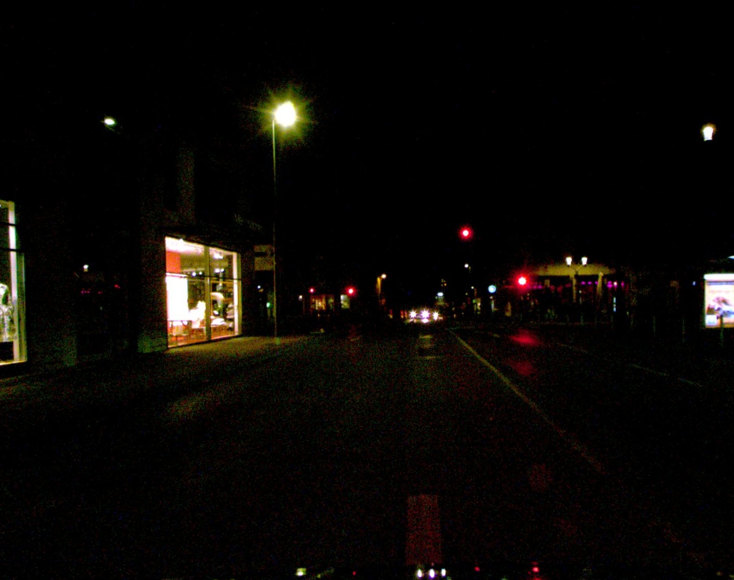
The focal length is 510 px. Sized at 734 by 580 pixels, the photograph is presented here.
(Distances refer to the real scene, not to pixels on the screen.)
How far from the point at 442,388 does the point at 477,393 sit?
79cm

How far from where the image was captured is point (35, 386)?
33.9ft

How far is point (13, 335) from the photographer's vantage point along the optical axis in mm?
11050

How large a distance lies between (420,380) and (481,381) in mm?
1246

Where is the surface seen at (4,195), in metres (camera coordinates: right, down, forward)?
(-6.73, -1.76, 10.50)

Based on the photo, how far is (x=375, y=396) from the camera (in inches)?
350

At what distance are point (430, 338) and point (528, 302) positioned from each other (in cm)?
2064

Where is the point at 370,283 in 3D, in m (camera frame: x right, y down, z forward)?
(0.85, -0.66, 59.67)

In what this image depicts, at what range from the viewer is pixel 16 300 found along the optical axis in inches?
434

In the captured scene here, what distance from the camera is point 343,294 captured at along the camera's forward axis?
179 ft

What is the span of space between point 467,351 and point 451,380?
6.01 meters

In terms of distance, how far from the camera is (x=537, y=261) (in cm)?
3749

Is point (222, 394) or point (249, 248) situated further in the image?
point (249, 248)

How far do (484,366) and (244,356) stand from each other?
7.12 metres

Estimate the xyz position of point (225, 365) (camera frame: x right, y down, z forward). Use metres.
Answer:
(-3.48, 1.94, 13.29)

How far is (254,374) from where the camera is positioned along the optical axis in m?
12.4

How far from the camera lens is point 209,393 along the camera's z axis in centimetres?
986

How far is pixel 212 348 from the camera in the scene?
18005 mm

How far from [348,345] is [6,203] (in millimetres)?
11578
